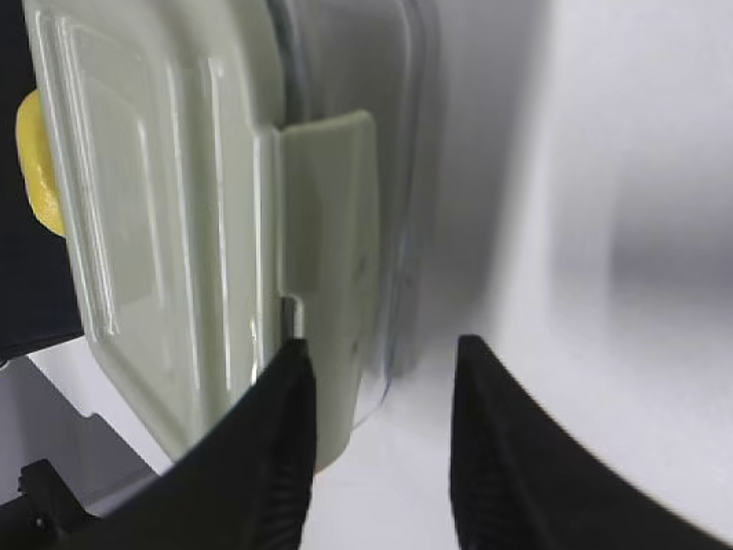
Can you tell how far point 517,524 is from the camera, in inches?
3

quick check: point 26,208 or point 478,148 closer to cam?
point 478,148

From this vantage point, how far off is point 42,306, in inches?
15

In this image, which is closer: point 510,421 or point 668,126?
point 510,421

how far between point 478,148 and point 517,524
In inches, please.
4

